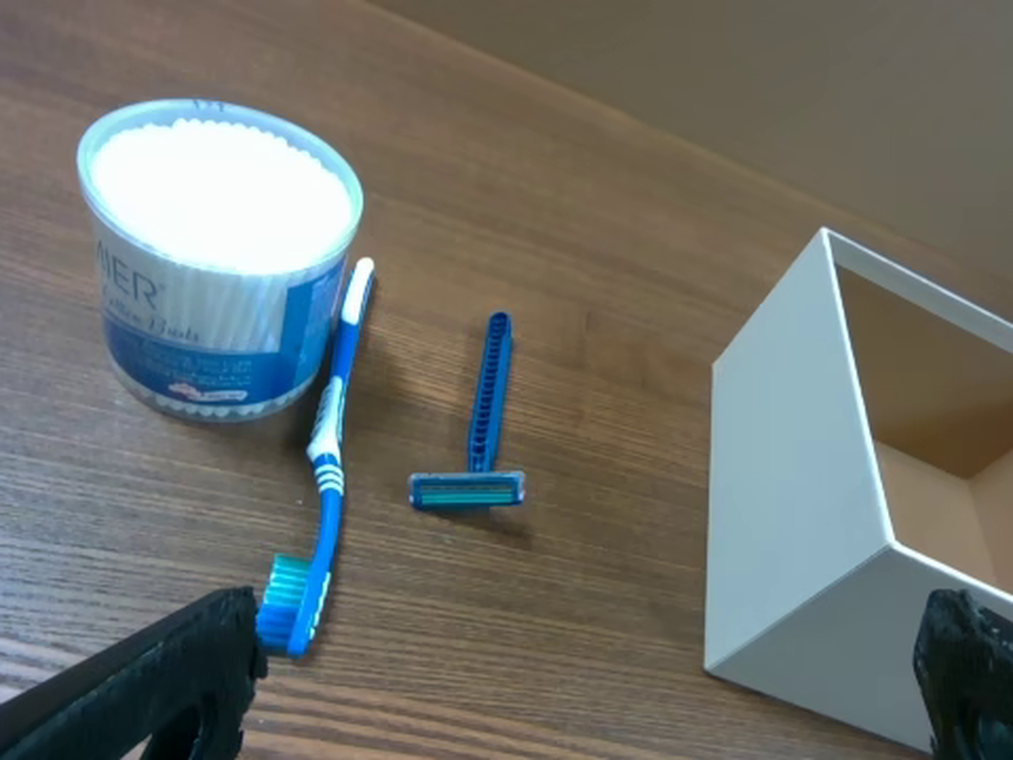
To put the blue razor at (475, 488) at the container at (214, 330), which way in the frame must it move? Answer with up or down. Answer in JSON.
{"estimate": "up"}
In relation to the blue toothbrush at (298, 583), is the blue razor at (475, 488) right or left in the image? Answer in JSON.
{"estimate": "right"}
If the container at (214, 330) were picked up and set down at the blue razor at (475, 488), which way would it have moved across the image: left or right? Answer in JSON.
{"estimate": "right"}
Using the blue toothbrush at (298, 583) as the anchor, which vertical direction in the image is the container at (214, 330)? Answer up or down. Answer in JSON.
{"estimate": "up"}
